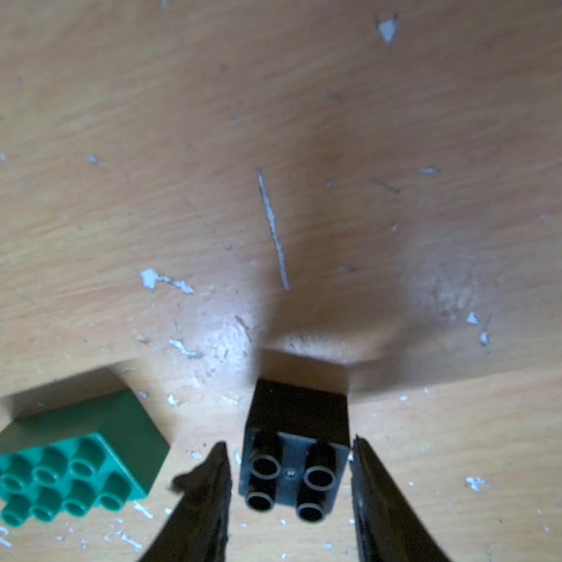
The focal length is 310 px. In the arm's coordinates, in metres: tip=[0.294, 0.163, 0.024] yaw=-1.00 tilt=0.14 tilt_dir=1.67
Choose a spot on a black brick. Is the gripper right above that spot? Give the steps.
Black brick: pixel (294, 439)
Where the gripper would land: (284, 458)
Gap right in the image ≈ 0.004 m
Gap up in the image ≈ 0.009 m
Image right, in the arm's axes = (cos(yaw), sin(yaw)) = (cos(-1.00), sin(-1.00)) = (0.540, -0.841)
Image up, in the arm's axes = (-sin(yaw), cos(yaw)) = (0.841, 0.540)
Move = gap right · image right + gap up · image up = 0.004 · (0.540, -0.841) + 0.009 · (0.841, 0.540) = (0.010, 0.001) m
Goal = tip + move = (0.294, 0.163) + (0.010, 0.001) = (0.304, 0.164) m
Length of the move = √(0.010² + 0.001²) = 0.010 m
Lined up (within 0.02 m)? 0.010 < 0.02, so yes
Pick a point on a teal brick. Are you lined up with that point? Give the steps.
Teal brick: pixel (81, 453)
Where the gripper would land: (284, 458)
Gap right in the image ≈ -0.066 m
Gap up in the image ≈ -0.004 m
Image right, in the arm's axes = (cos(yaw), sin(yaw)) = (cos(-1.00), sin(-1.00)) = (0.540, -0.841)
Image up, in the arm's axes = (-sin(yaw), cos(yaw)) = (0.841, 0.540)
Move = gap right · image right + gap up · image up = -0.066 · (0.540, -0.841) + (-0.004) · (0.841, 0.540) = (-0.039, 0.053) m
Goal = tip + move = (0.294, 0.163) + (-0.039, 0.053) = (0.255, 0.216) m
Length of the move = √((-0.039)² + 0.053²) = 0.066 m
Lined up (within 0.02 m)? 0.066 ≥ 0.02, so no
